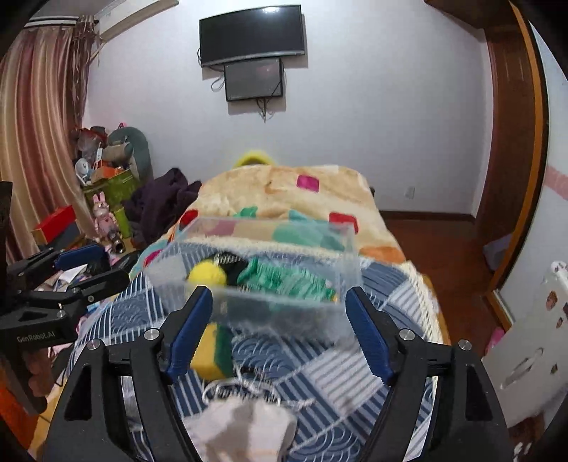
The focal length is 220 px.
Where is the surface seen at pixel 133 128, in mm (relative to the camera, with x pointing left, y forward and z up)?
(1196, 1370, 898)

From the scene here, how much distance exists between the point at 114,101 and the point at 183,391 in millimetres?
2239

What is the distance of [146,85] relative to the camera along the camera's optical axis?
4.064 feet

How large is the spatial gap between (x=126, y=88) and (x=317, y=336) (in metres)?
2.181

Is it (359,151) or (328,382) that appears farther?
(359,151)

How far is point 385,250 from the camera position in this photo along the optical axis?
19.65 inches

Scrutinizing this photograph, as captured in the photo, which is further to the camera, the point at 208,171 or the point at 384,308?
the point at 208,171

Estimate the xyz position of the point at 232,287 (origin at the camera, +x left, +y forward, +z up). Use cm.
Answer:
(5.6, 26.7, -6.4)

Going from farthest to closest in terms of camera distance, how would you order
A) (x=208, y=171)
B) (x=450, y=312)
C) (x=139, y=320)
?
(x=208, y=171)
(x=450, y=312)
(x=139, y=320)

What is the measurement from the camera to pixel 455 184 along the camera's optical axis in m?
1.463

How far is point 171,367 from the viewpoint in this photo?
60mm

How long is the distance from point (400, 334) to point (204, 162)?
175.7 cm

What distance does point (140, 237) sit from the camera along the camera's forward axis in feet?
2.673

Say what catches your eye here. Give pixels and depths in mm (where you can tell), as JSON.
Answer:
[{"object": "white cloth", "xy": [245, 426]}, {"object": "bed", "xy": [355, 355], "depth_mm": 210}, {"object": "yellow ball", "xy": [208, 274], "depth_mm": 257}, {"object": "green cloth", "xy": [284, 279], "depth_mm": 243}, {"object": "yellow-and-green sponge", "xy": [211, 352], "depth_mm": 175}, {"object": "clear plastic box", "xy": [341, 256]}]

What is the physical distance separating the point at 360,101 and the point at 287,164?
72.9cm

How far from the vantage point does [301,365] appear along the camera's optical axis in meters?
0.207

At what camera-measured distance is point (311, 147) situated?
1481 mm

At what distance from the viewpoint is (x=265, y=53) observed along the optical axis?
1.078 meters
